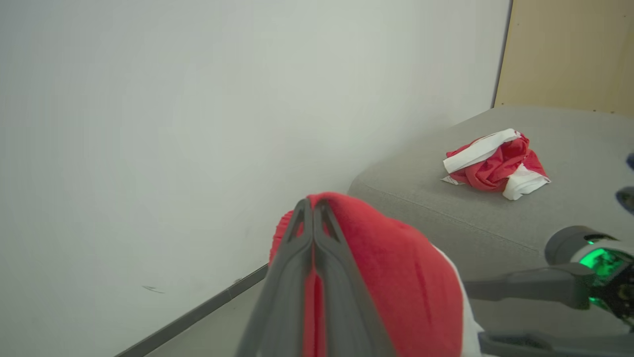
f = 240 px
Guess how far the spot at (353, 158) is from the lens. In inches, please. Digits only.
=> 34.4
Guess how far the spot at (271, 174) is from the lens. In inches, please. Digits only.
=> 26.5
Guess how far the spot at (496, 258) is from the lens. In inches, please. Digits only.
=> 14.6
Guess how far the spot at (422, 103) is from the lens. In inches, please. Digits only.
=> 42.2
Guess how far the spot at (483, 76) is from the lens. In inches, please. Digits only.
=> 55.9
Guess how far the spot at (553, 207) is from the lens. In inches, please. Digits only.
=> 14.7
